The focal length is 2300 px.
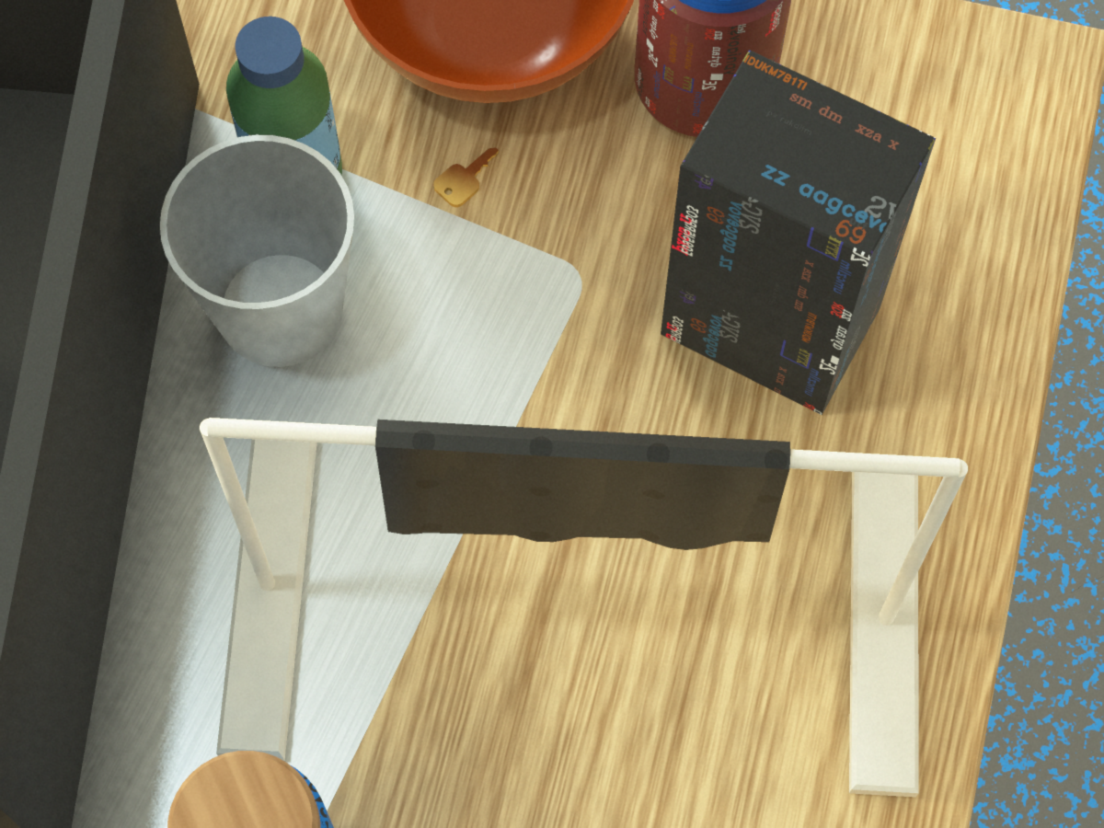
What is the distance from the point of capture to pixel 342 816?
1031 mm

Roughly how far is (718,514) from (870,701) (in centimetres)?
17.6

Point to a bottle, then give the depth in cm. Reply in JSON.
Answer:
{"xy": [281, 88], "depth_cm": 104.9}

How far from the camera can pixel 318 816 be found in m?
0.89

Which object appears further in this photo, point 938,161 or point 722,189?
point 938,161

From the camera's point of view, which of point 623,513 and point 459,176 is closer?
point 623,513

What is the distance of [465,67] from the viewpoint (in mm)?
1167

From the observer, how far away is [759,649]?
1.06 metres

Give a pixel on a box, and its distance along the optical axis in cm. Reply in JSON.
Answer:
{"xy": [788, 229], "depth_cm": 95.5}

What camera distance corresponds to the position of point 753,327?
3.464 ft

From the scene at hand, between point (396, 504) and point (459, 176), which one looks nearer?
point (396, 504)

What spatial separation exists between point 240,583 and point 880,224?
1.111 ft

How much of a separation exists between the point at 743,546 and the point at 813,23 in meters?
0.29

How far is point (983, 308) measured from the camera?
1124 mm

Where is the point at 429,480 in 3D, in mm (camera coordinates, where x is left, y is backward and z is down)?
(48, -895, 26)

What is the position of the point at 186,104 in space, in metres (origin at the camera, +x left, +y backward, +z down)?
(0.181, -1.140, -0.153)

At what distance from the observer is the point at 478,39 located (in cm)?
117.4

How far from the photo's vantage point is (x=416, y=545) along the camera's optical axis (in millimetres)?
1078

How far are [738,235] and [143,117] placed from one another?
0.916 feet
